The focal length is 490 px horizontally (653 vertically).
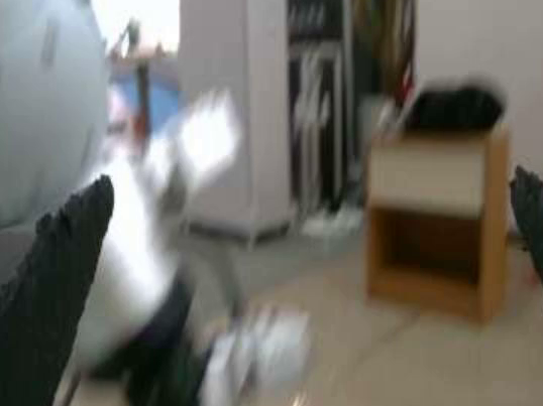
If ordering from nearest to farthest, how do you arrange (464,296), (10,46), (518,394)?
(10,46) < (518,394) < (464,296)

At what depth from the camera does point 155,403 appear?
0.807 feet

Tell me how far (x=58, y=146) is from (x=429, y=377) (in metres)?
1.17

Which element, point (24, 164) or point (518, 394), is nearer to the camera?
point (24, 164)

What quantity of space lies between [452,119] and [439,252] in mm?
354

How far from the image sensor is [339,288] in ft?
5.96

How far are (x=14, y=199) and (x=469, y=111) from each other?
151.0 cm

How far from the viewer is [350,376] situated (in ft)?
4.12

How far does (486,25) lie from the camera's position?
2167 mm

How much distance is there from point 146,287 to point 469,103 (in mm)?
1474

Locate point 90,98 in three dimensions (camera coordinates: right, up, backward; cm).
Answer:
(-8.8, 3.9, -23.8)

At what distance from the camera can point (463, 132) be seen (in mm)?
1522

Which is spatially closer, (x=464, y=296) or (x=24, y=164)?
(x=24, y=164)

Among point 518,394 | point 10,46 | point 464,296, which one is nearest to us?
point 10,46

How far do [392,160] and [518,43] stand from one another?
897 millimetres

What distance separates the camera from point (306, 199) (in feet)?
9.26

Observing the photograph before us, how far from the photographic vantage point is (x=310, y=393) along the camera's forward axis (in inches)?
46.72

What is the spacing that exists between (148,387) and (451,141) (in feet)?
4.73

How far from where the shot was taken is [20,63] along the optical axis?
0.718ft

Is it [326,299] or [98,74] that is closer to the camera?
[98,74]

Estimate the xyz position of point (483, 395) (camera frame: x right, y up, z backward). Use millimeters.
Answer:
(502, -340, -1145)

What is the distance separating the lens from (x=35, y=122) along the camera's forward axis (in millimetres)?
222

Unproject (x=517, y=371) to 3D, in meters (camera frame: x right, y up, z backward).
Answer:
(0.626, -0.321, -1.234)
